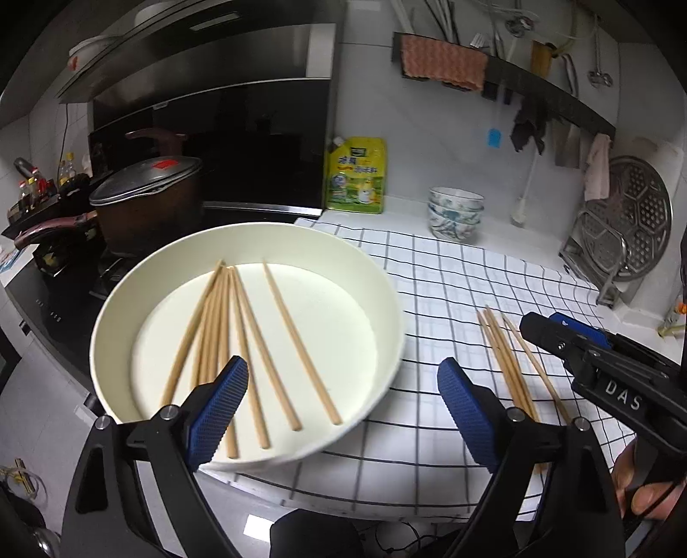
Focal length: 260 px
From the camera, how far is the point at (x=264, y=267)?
0.332 meters
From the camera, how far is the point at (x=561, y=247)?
0.549 meters
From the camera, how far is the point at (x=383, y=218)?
0.570 meters
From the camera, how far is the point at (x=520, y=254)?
0.524 meters
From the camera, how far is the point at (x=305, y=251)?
0.328 meters
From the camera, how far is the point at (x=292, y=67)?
0.371 meters
